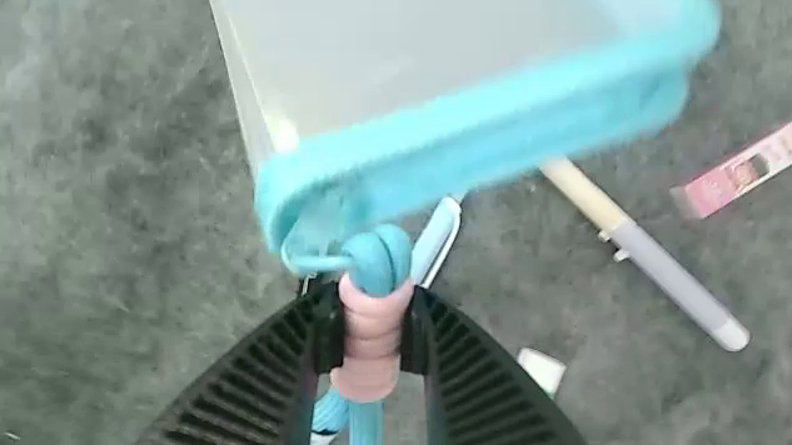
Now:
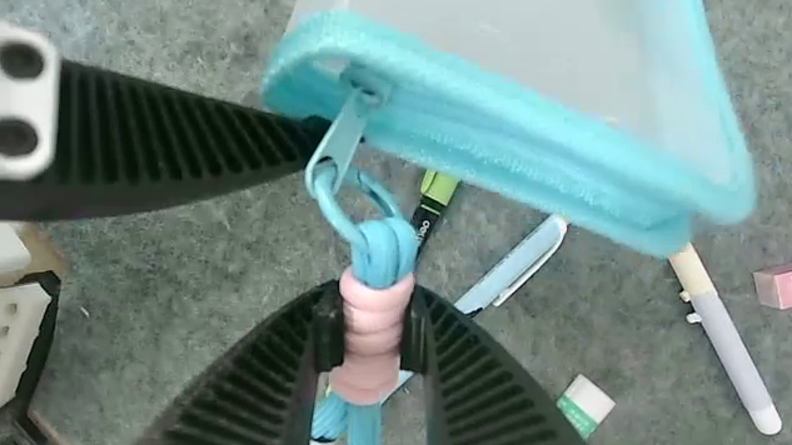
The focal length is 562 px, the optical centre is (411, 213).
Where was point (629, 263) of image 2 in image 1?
[537, 221]
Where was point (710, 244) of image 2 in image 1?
[612, 176]
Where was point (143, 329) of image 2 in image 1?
[76, 437]
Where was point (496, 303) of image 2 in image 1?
hidden
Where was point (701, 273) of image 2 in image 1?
[611, 206]
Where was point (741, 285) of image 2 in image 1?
[660, 206]
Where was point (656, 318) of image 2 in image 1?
[584, 267]
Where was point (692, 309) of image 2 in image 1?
[615, 247]
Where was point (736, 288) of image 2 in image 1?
[655, 210]
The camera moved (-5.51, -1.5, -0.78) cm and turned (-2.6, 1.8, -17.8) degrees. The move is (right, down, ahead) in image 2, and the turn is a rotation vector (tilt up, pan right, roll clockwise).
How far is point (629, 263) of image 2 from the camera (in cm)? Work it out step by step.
Match in image 1: (537, 221)
Lens distortion: small
Corrected for the turn = (537, 221) rotated by (2.6, -1.8, 17.8) degrees = (514, 231)
Shift in x = 514 - 629 = -115 px
Pixels from centre = 514 - 411 = 103 px
Depth = (focal length × move right - pixels from centre × move ahead) / shift = (562 × (-5.51) - 103 × (-0.78)) / (-115) = (-3096.62 - (-80.34)) / (-115) = -3016.28 / (-115) = 26.2 cm
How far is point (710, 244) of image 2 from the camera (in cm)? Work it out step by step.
Match in image 1: (612, 176)
Lens distortion: small
Corrected for the turn = (612, 176) rotated by (2.6, -1.8, 17.8) degrees = (598, 211)
Shift in x = 598 - 710 = -112 px
Pixels from centre = 598 - 411 = 187 px
Depth = (focal length × move right - pixels from centre × move ahead) / shift = (562 × (-5.51) - 187 × (-0.78)) / (-112) = (-3096.62 - (-145.86)) / (-112) = -2950.76 / (-112) = 26.3 cm
